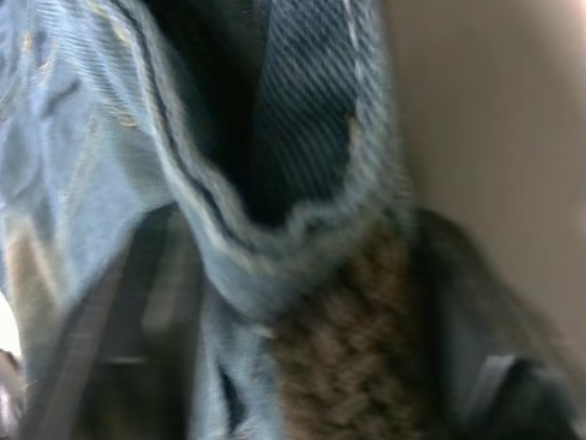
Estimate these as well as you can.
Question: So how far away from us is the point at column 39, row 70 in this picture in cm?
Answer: 17.1 centimetres.

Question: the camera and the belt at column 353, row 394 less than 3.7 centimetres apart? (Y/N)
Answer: N.

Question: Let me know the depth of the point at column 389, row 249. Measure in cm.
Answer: 6.5 centimetres.

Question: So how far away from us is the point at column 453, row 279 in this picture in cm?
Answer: 6.5 centimetres.

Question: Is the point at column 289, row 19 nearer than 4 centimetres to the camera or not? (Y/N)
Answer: N.

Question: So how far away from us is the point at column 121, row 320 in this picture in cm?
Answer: 6.0 centimetres.

